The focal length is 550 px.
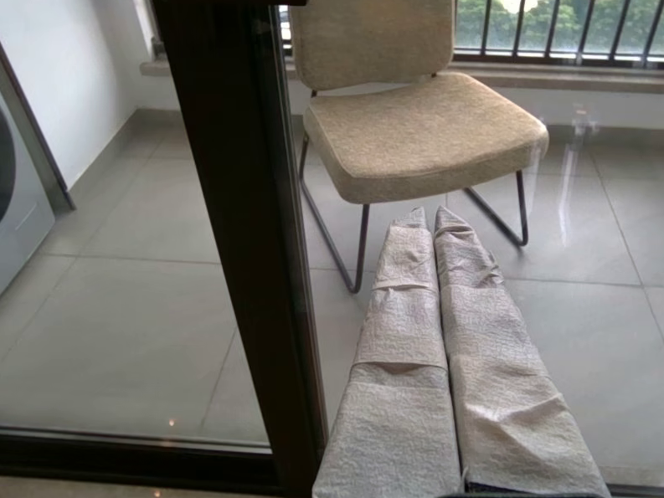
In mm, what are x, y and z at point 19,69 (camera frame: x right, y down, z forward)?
(-850, -490, 1611)

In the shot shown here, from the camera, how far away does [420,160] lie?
132.2 cm

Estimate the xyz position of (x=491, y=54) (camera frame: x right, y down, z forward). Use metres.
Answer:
(0.636, -0.762, 2.137)

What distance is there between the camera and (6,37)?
1.57m

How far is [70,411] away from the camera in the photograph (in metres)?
1.33

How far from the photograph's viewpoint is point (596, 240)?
5.294ft

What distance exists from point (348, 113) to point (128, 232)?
2.584 ft

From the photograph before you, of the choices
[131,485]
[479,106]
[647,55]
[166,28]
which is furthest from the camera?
[647,55]

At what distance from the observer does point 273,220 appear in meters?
0.60

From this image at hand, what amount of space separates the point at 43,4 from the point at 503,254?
1531 mm

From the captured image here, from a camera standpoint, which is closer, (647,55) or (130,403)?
(130,403)

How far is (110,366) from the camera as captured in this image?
1.42m

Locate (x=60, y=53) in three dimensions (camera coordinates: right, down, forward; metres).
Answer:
(-0.817, -0.594, 1.776)

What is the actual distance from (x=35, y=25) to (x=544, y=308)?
1647mm

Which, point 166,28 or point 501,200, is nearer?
point 166,28

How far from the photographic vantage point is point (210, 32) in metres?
0.47

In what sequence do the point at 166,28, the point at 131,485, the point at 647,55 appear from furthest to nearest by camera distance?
the point at 647,55 > the point at 131,485 > the point at 166,28

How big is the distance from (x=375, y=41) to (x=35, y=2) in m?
0.98

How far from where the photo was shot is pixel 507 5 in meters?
2.05

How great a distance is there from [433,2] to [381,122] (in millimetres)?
405

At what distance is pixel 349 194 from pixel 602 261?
807 mm

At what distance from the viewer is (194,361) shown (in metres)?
1.41

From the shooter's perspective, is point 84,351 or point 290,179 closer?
point 290,179
